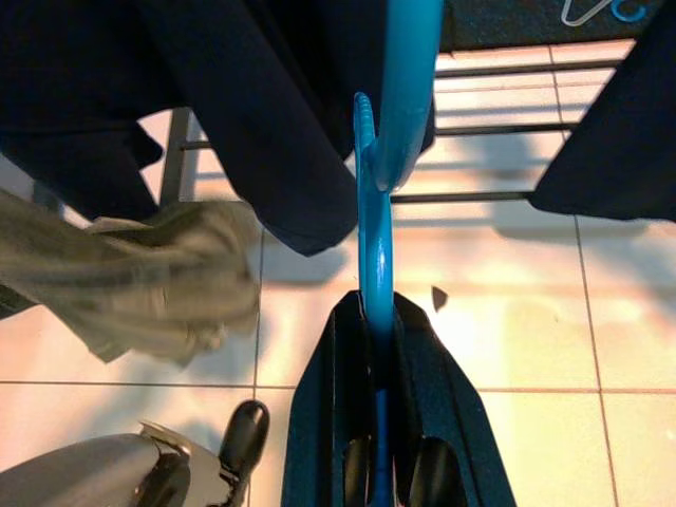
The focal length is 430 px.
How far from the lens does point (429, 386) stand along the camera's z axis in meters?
0.072

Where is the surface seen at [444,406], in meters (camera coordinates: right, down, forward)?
(0.018, 0.025, 0.069)

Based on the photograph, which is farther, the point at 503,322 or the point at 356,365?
the point at 503,322

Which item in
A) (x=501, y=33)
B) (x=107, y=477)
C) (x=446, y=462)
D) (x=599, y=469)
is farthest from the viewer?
(x=501, y=33)

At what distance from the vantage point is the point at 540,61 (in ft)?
2.737

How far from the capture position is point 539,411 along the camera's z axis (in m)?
0.676

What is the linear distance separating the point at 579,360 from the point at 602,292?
0.126m

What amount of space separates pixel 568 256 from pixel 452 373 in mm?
769

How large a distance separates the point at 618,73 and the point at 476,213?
39.2 centimetres

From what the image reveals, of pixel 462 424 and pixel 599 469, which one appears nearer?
pixel 462 424

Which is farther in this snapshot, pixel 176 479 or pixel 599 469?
pixel 599 469

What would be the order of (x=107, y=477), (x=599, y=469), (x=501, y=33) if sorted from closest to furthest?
(x=107, y=477)
(x=599, y=469)
(x=501, y=33)

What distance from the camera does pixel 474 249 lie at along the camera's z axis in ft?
2.481

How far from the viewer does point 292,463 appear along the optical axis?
6.3 cm

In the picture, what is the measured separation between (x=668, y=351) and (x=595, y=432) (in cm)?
18.0

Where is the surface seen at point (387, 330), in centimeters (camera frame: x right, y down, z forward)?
(1.0, 1.6, 8.4)

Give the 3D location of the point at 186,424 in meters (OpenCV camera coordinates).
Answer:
(-0.255, 0.297, 0.725)

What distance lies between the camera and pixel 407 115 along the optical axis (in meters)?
0.061

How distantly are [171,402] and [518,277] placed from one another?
2.099ft

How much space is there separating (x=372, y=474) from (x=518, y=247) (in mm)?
753

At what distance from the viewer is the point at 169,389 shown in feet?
2.445

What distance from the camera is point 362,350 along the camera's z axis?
0.259 ft

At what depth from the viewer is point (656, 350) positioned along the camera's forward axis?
68.5 cm
